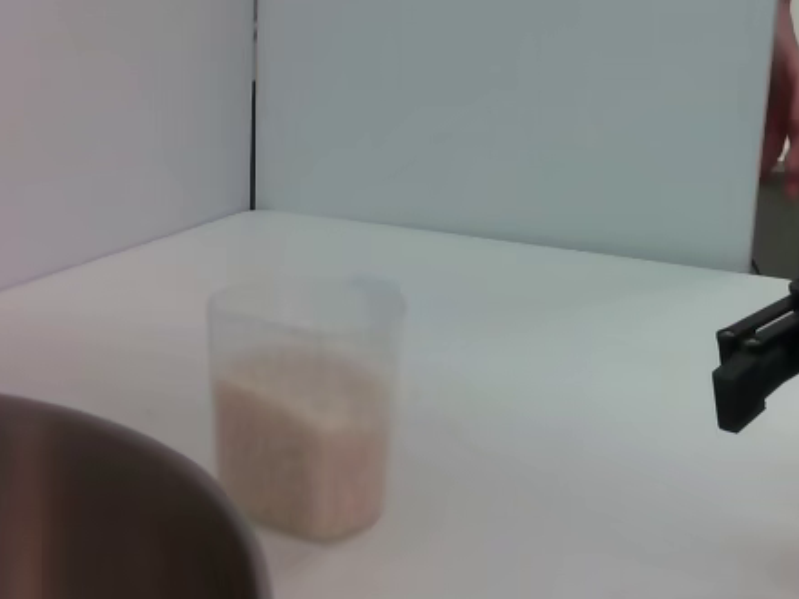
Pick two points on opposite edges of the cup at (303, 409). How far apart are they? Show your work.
Real size ≈ 6.2 cm
Edges: (214, 409), (392, 409)
Size in the image = 392 - 214 = 178 px
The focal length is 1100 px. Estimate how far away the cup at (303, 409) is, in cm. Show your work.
Distance from the camera = focal length · real size / size in the image = 1100 · 6.2 / 178 = 38.3 cm
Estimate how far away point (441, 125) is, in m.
0.845
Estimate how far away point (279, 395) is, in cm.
37.1
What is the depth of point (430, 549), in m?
0.382
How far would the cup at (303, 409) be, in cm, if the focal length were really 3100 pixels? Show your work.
Distance from the camera = focal length · real size / size in the image = 3100 · 6.2 / 178 = 108.0 cm
